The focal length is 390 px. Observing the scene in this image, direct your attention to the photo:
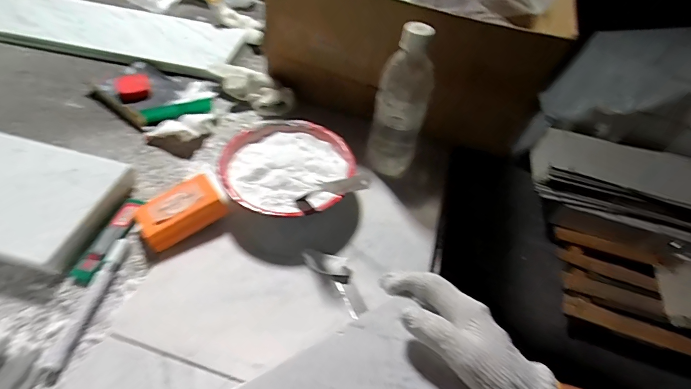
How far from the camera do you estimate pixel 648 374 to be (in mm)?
1205

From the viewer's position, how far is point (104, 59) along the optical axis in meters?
0.705

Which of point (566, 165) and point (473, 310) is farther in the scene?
point (566, 165)

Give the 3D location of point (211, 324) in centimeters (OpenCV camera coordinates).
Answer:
(-14.1, 13.6, 40.8)

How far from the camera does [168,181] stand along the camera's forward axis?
0.540 meters

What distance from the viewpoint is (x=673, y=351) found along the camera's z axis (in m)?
1.130

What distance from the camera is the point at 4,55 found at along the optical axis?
2.243 feet

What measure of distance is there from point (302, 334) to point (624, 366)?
4.261 ft

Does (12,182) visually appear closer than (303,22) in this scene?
Yes

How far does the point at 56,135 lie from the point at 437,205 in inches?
22.34

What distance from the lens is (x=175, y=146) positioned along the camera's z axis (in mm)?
565

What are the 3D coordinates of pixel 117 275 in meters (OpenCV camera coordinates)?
(-0.261, 0.093, 0.442)

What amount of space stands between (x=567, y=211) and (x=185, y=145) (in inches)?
48.55

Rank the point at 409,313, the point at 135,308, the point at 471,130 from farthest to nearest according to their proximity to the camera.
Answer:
the point at 471,130 → the point at 135,308 → the point at 409,313

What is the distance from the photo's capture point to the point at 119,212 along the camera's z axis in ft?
1.591

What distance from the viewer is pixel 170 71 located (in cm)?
69.8

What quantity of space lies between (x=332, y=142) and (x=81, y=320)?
355mm

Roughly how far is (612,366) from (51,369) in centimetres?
148.1

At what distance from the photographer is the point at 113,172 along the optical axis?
491mm

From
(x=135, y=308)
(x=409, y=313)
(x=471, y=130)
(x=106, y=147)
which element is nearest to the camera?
(x=409, y=313)

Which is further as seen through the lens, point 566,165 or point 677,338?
point 566,165

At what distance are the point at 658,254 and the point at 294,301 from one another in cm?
134.2

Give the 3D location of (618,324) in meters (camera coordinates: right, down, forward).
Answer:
(0.804, 0.382, 1.143)
